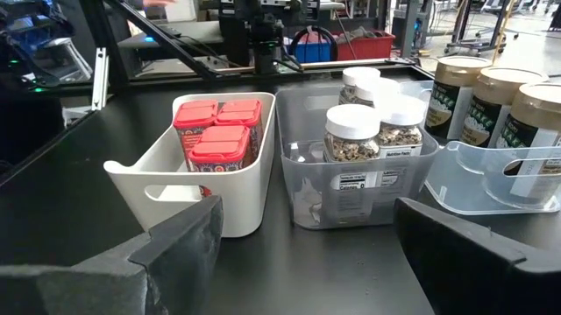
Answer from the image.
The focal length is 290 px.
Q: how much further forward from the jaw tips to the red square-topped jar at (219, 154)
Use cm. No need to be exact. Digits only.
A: 14
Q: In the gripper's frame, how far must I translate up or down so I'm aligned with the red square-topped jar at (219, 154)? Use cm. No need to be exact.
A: down by 3
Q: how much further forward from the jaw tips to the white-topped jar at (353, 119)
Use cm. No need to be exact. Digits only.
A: 13
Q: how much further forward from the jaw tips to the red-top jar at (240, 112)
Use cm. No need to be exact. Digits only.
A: 24
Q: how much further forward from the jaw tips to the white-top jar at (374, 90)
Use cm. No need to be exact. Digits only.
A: 20
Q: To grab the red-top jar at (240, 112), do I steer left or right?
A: left
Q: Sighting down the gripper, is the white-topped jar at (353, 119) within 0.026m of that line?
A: No
